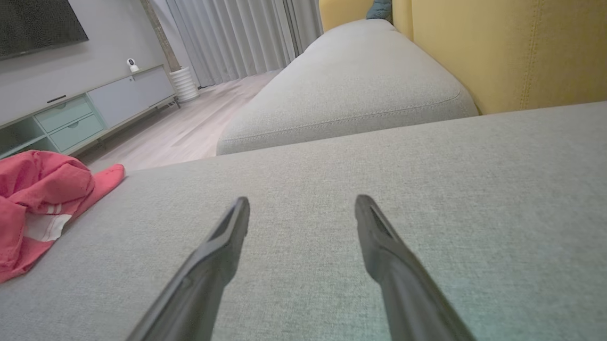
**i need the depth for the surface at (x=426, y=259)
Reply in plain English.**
I'd say 14.6 cm.

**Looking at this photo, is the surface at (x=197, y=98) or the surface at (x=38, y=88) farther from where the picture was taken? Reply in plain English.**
The surface at (x=197, y=98) is further.

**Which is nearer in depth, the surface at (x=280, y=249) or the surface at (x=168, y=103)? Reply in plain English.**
The surface at (x=280, y=249) is the nearer one.

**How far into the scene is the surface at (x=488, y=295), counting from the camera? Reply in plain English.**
12.1 cm or so.

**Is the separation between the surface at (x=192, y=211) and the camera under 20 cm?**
No

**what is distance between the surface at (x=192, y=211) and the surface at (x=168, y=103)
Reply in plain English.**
Around 339.6 cm, point to point.

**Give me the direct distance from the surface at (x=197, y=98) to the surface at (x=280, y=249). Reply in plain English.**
Best guess: 349.3 cm.

